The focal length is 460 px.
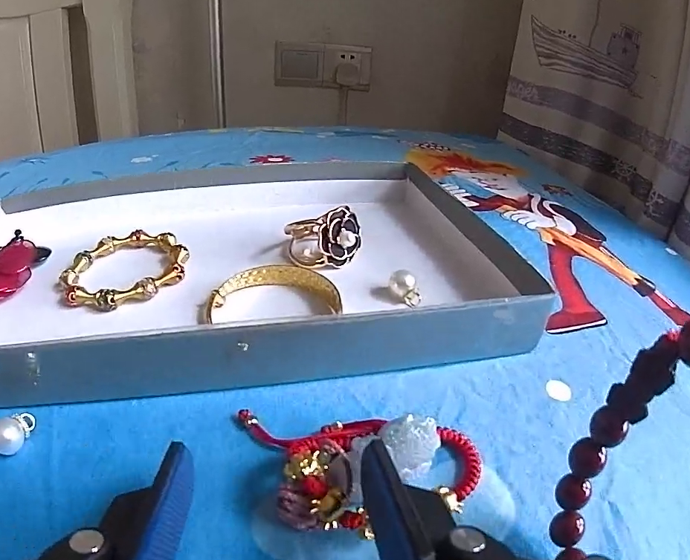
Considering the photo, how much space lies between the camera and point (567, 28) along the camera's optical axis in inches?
19.92

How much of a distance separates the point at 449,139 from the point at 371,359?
0.48m

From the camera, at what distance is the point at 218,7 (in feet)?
2.14

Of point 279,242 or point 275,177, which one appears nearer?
point 279,242

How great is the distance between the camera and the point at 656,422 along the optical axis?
17.1cm

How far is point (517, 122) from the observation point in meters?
0.63

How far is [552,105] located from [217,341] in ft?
1.95

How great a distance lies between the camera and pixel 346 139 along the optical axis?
513mm

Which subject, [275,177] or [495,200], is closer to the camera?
[275,177]

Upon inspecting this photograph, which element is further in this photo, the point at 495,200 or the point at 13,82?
the point at 13,82

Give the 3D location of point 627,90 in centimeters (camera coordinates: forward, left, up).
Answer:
(51.1, -39.8, 27.2)

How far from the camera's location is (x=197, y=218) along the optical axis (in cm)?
28.3

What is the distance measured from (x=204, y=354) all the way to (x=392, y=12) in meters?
0.82

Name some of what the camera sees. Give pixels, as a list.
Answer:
- red cord bracelet (358,466)

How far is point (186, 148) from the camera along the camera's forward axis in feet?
1.47

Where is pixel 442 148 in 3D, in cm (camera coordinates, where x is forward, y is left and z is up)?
(53.5, -12.0, 16.1)

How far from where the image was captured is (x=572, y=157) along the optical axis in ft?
1.84

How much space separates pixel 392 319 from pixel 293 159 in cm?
30.3
